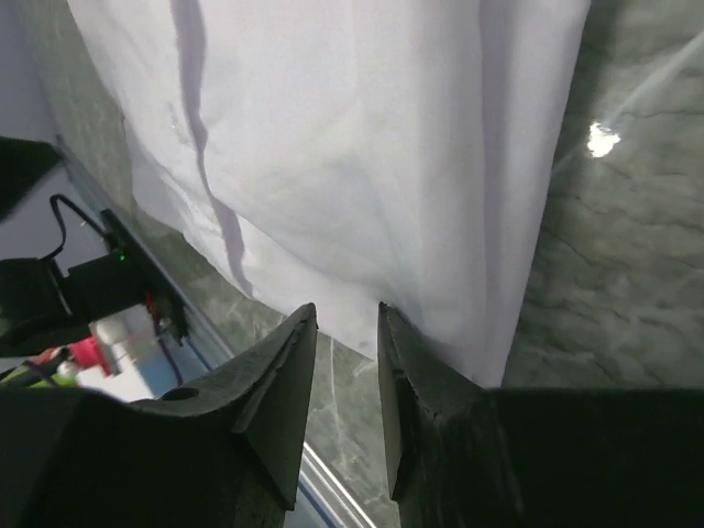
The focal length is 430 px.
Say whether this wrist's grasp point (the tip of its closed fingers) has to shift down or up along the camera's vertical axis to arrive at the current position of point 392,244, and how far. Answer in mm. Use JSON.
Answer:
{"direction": "up", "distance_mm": 23}

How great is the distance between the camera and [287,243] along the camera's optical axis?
0.157 meters

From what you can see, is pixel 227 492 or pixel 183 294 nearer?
pixel 227 492

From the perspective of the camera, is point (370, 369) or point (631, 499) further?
point (370, 369)

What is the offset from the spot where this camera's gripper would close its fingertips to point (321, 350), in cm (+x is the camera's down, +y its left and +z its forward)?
(2.7, 1.5, 7.4)

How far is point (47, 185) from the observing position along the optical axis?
2.093 ft

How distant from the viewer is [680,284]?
0.286 feet

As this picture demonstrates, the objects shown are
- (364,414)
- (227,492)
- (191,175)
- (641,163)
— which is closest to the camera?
(227,492)

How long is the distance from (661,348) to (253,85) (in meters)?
0.130

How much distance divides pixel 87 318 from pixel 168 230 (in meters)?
0.149

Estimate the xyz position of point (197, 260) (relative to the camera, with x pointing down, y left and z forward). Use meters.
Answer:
(-0.001, 0.124, 0.328)

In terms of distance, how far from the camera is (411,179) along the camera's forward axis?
9.9 centimetres

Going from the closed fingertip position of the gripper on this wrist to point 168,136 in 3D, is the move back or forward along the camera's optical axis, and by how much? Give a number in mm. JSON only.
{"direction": "forward", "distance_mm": 33}

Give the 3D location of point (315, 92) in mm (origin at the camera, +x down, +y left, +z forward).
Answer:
(-45, 12, 115)

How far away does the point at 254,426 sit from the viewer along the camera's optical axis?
2.65 inches

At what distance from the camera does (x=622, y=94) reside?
0.271ft

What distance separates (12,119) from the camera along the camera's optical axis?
56.5 cm

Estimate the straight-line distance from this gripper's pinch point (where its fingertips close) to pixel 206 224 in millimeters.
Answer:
84

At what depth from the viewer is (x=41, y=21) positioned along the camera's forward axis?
42.5 centimetres

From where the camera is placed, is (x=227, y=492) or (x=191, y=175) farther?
(x=191, y=175)

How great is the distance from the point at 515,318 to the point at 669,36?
0.230 ft

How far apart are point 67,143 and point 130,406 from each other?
68.0 cm

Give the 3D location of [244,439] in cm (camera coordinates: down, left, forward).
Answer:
(2.6, 1.7, 6.2)

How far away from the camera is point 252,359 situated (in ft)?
0.313

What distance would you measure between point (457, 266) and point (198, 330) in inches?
13.79

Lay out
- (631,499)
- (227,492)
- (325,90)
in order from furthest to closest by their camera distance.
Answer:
(325,90), (227,492), (631,499)

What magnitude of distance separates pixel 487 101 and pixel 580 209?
32 mm
